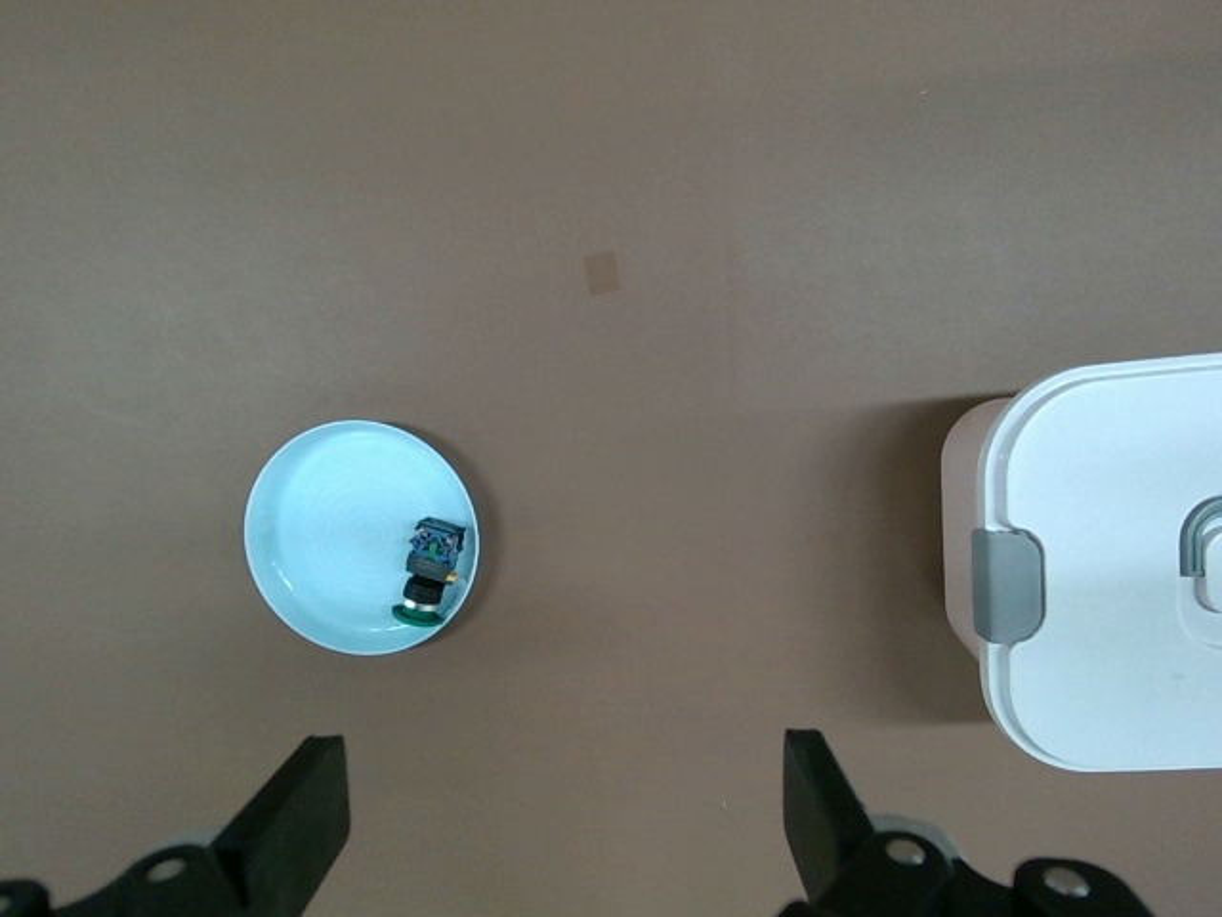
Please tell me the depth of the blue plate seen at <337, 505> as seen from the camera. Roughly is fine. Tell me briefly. The blue plate seen at <337, 505> is at a depth of 23 inches.
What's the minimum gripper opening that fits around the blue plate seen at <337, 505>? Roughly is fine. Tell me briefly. To fit around the blue plate seen at <337, 505>, the fingers should spread 7 inches.
